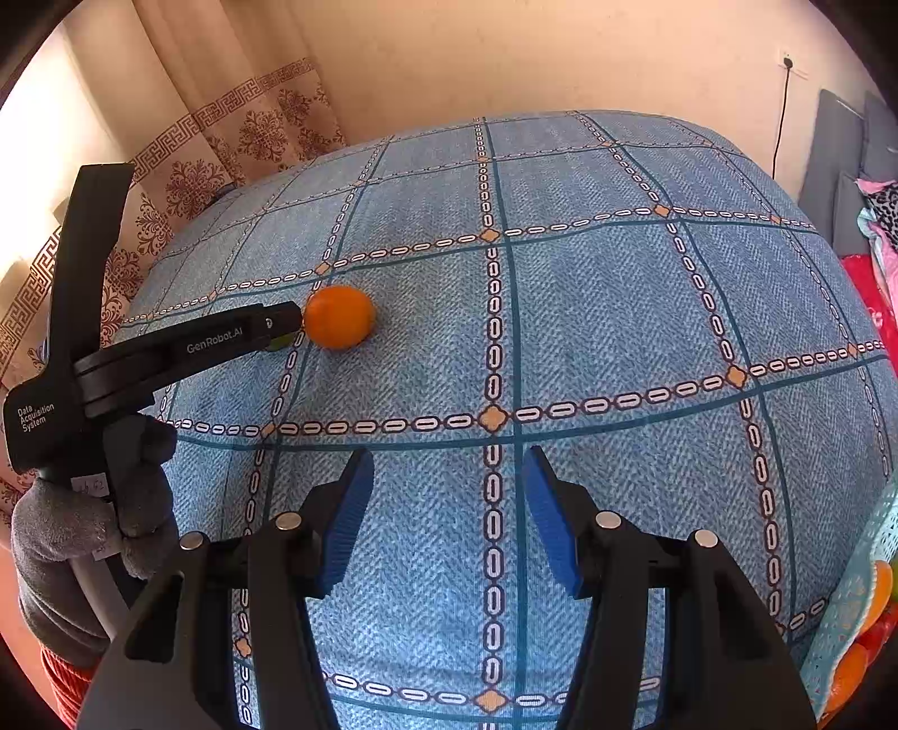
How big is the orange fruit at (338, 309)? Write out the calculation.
True size ~ 3.7 cm
Opposite edges: (338, 285), (338, 350)
Size in the image = 350 - 285 = 65 px
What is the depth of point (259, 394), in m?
0.195
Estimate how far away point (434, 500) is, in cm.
14.1
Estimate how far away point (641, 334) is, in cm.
15.4
